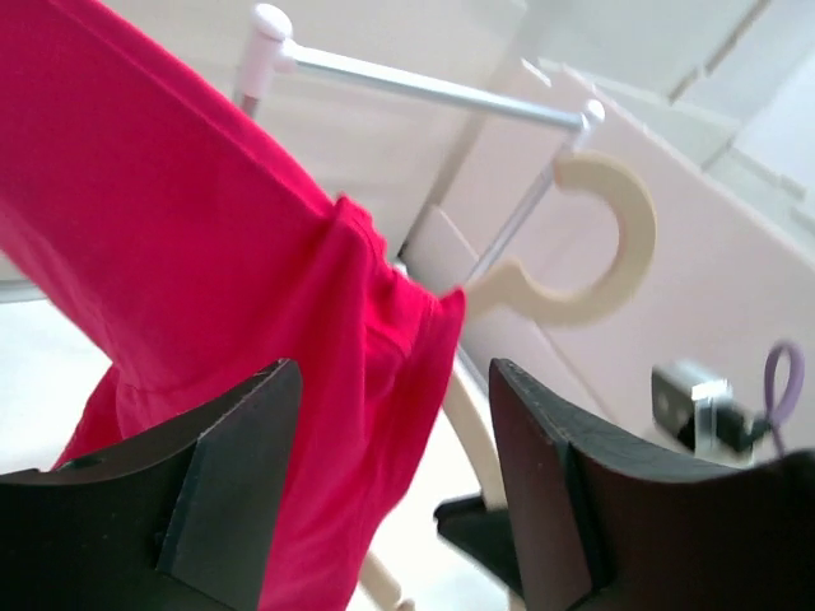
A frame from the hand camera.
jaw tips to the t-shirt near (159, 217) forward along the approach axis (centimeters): 8.0
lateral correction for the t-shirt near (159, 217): left
